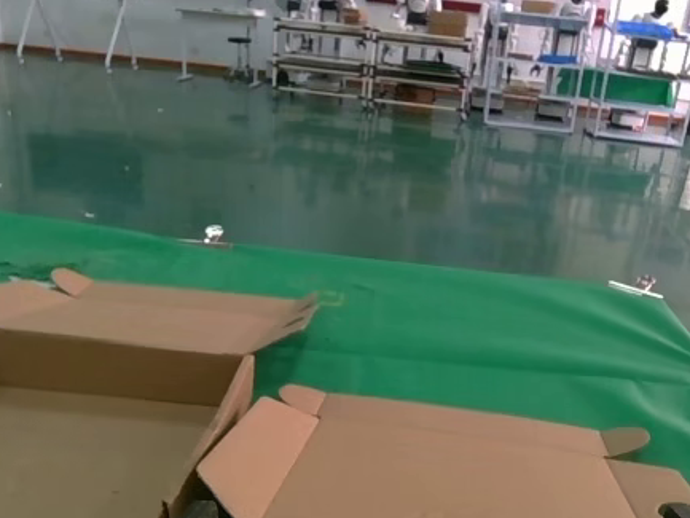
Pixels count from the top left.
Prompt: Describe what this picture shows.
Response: Cardboard boxes with their flaps spread out sit on a clipped-down green cloth, with a shiny floor and metal shelving racks in the background.

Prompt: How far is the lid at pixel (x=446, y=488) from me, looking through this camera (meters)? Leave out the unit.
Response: 0.404

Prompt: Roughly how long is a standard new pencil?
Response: A standard new pencil is about 19 centimetres long.

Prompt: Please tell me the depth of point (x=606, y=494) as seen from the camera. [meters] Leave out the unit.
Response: 0.405

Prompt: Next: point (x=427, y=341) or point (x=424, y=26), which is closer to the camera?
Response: point (x=427, y=341)

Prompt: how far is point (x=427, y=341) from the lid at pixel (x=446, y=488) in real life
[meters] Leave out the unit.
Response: 0.255

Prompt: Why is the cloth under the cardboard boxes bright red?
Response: The cloth under the cardboard boxes is green, not red.

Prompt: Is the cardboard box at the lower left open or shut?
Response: Open

